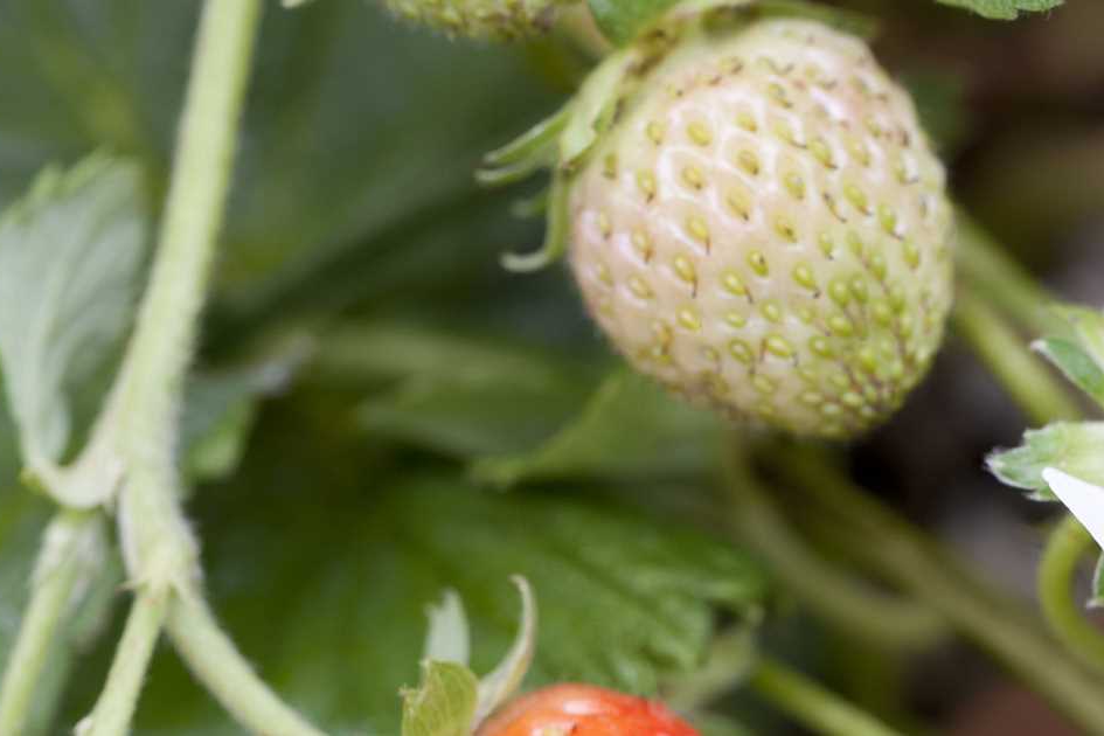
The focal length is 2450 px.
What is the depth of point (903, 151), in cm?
14.0
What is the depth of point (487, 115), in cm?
21.2
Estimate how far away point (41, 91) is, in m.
0.20
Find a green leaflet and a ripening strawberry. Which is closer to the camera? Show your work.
Green leaflet: at (61, 290), depth ≈ 15.7 cm
Ripening strawberry: at (768, 229), depth ≈ 13.6 cm
Compare the depths: 13.6 < 15.7
Closer: ripening strawberry
